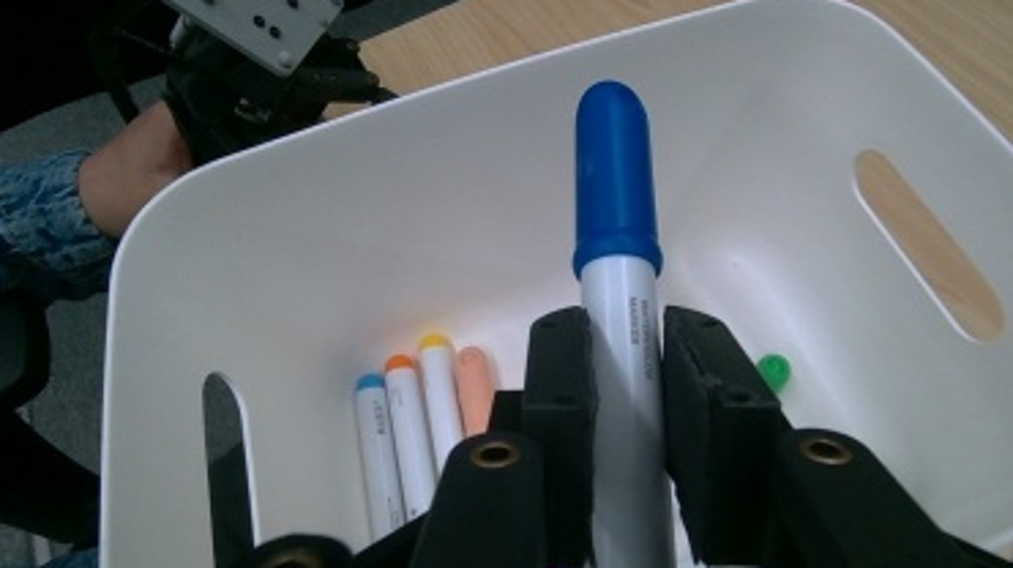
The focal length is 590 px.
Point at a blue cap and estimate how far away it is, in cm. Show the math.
Position in the image: (615, 170)
Edges: (577, 178), (651, 178)
Apparent size = 651 − 577 = 74 px
True size ≈ 1.6 cm
Distance from the camera = focal length × true size / apparent size = 590 × 1.6 / 74 = 12.8 cm
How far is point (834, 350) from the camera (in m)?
0.277
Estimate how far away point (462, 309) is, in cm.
29.8
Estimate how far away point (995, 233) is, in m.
0.179
